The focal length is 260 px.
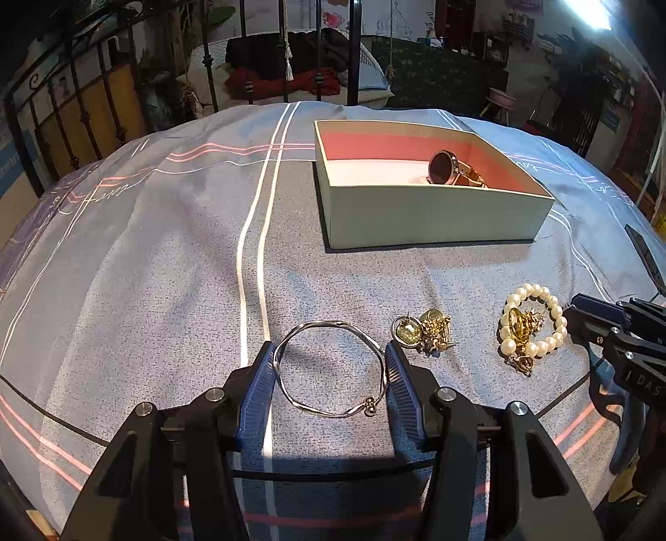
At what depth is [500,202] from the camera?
0.150m

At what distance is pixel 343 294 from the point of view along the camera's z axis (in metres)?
0.144

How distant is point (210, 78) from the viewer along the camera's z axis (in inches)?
20.38

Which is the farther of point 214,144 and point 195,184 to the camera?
point 214,144

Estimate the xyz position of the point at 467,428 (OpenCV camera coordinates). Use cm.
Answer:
(3.9, 4.3, 5.8)

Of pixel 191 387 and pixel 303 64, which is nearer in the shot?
pixel 191 387

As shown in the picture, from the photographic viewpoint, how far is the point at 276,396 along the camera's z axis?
105 mm

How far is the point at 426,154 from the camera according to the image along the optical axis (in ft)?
0.866

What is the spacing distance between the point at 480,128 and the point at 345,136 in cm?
34.4

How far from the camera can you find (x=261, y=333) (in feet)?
0.414

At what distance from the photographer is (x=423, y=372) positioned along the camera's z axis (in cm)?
9.1

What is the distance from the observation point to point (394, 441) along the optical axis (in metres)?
0.092

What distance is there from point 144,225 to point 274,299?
160 millimetres

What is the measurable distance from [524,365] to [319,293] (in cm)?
12.9

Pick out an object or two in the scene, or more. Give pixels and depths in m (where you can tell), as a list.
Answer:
- watch (443, 166): 0.217 m
- black iron bed rail (83, 112)
- thin silver bangle (329, 410)
- mint box (436, 216): 0.157 m
- grey-blue bedcover (166, 270): 0.151 m

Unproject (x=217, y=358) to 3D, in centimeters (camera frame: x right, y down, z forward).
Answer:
(-5.8, 3.9, 11.6)

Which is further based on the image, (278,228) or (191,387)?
(278,228)

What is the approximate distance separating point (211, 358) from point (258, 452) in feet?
0.174
